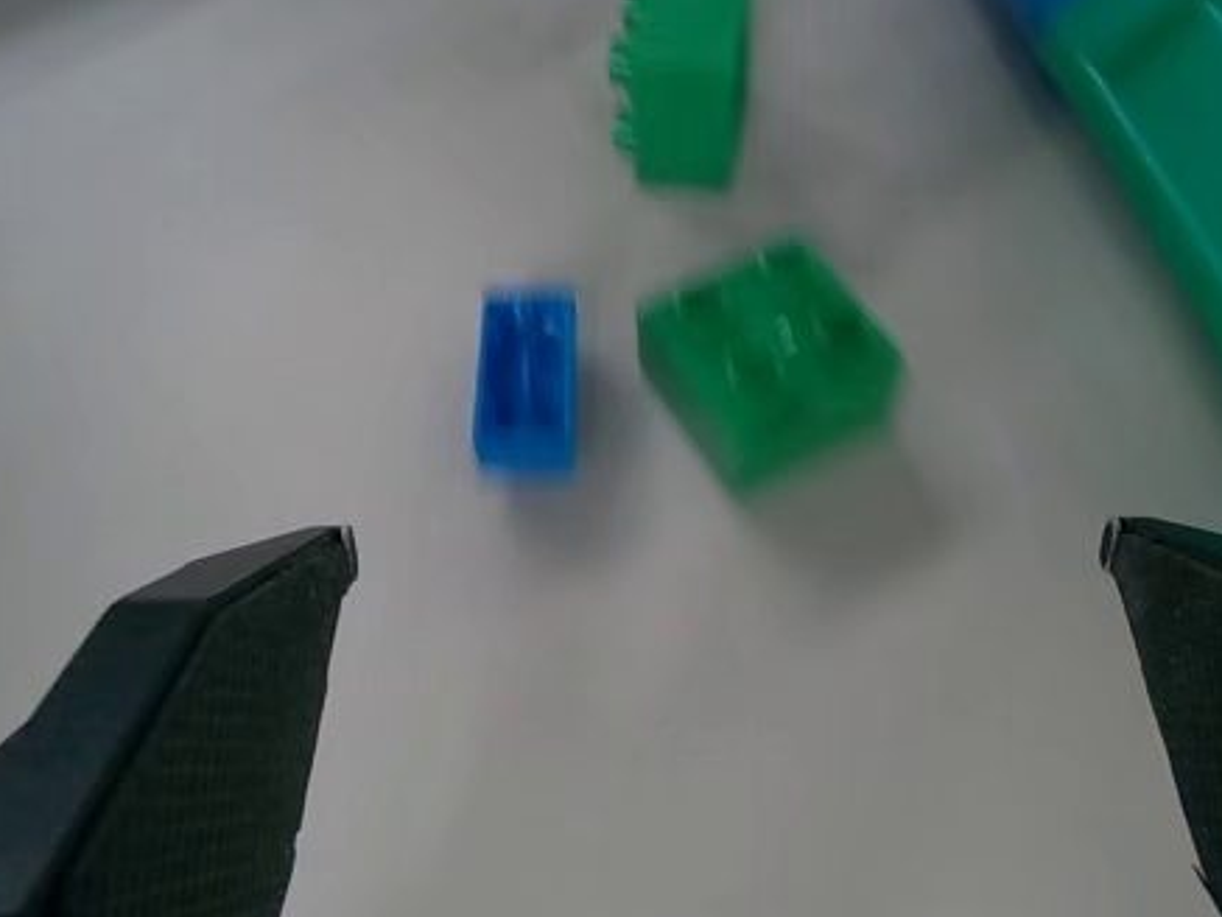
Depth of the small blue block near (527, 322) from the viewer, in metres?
0.19 m.
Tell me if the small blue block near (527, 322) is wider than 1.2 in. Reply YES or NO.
NO.
